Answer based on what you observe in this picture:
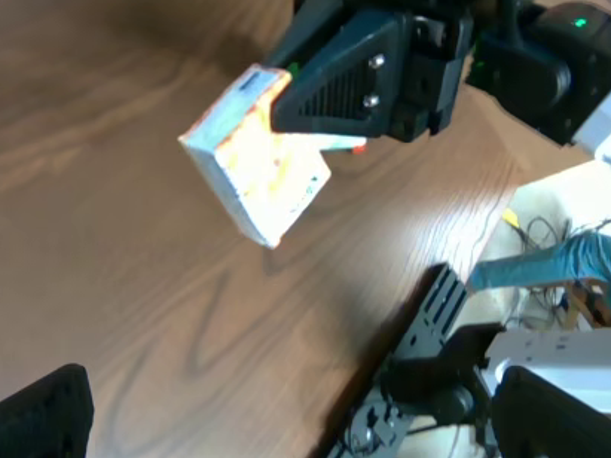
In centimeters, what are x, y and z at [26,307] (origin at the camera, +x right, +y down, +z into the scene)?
(-23.0, 6.4, 38.8)

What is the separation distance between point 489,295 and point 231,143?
225.4cm

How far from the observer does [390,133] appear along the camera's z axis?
0.879 feet

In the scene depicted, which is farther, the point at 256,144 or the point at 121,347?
the point at 121,347

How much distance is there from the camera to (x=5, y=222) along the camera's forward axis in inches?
15.53

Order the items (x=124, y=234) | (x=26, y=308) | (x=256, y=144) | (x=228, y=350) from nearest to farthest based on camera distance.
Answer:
(x=256, y=144) < (x=26, y=308) < (x=124, y=234) < (x=228, y=350)

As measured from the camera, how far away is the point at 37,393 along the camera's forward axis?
8.0 centimetres

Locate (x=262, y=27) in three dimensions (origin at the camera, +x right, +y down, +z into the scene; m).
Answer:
(-0.057, -0.266, 0.631)

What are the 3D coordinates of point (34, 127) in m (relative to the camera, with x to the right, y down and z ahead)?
(-0.247, -0.093, 0.428)

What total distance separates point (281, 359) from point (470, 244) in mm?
397

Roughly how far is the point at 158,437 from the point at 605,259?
1.602 meters

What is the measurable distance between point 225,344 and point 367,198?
288 millimetres

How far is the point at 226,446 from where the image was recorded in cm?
45.7

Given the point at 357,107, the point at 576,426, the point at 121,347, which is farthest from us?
the point at 121,347

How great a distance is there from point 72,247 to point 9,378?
0.116 meters

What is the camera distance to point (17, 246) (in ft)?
1.298

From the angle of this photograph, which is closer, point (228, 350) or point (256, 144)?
point (256, 144)

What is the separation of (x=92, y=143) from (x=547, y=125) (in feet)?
1.270

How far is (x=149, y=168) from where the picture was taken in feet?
1.590

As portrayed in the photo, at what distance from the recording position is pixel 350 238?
62.2 cm

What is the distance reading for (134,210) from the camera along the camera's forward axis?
46.4cm

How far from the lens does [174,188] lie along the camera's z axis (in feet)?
1.624

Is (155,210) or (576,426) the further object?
(155,210)
